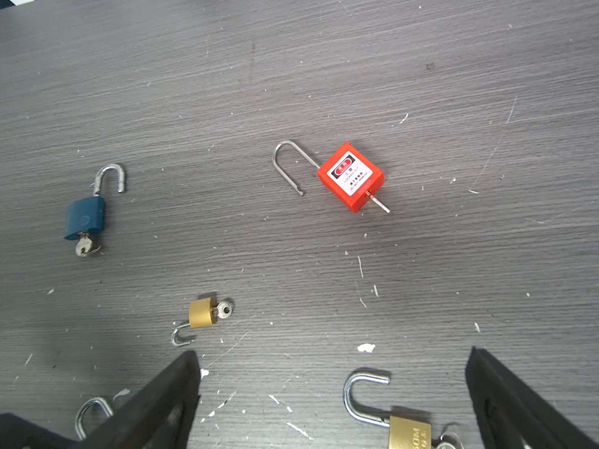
The brass padlock at (408, 432) or the red padlock at (349, 177): which one is nearer the fingertips?
=> It would be the brass padlock.
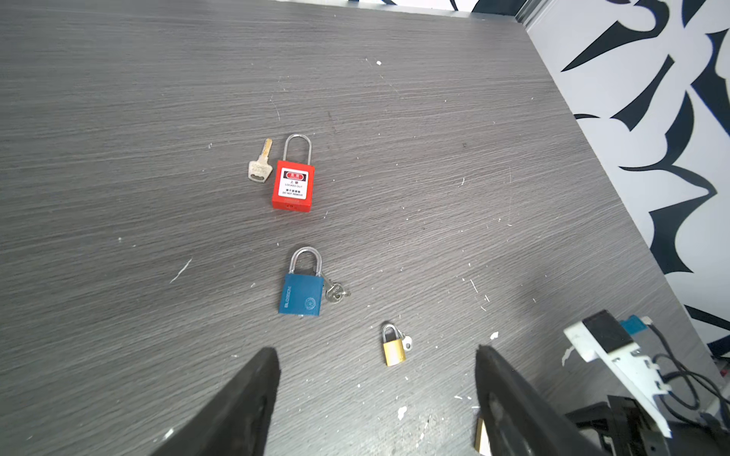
The loose key at (261, 165) or the small brass padlock at (392, 347): which one is nearer the fingertips?
=> It would be the small brass padlock.
